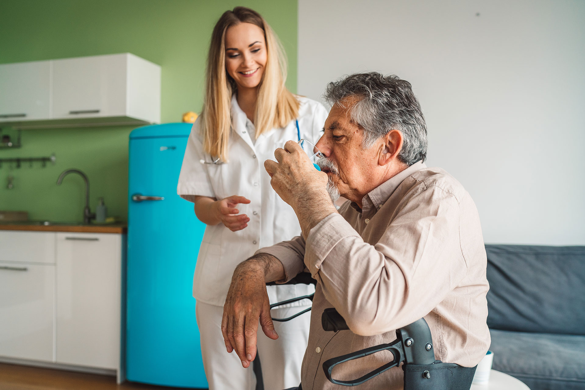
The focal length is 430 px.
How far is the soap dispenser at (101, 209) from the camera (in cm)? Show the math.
Endpoints: (101, 196), (100, 222)
Physical size ≈ 20.0 cm
Size in pixels = sqrt((101 - 100)^2 + (222 - 196)^2) = 26 px
Depth = focal length * physical size / size in pixels = 430 * 20.0 / 26 = 330.8 cm
